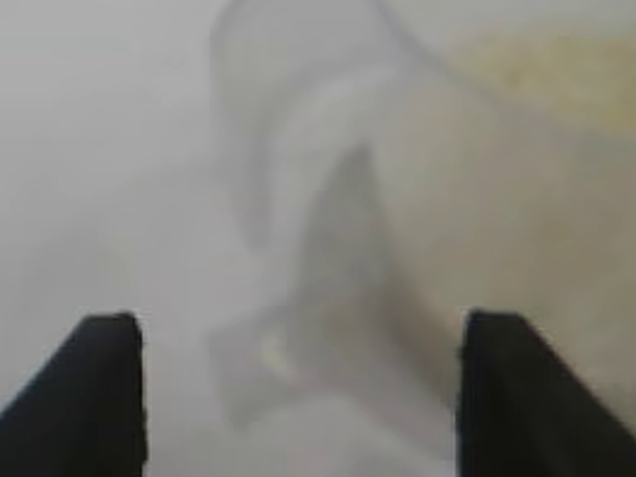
The point at column 326, row 297 is at a depth of 0.19m.
From the viewpoint of this photo, the point at column 336, row 256 is 0.20m away.
The distance of the point at column 345, row 133 from the point at column 336, row 256 is about 0.03m.
The vector from the point at column 326, row 297 to the point at column 531, row 470 has a length of 0.10m.
From where the picture was taken, the point at column 490, row 408 is about 0.11m away.
In camera coordinates, the point at column 531, row 470 has a depth of 0.10m.
Relative to the camera, the point at column 437, row 314 sits at a depth of 0.19m.
A string stretched from the point at column 437, row 314 to the point at column 268, row 104 would measure 0.05m.
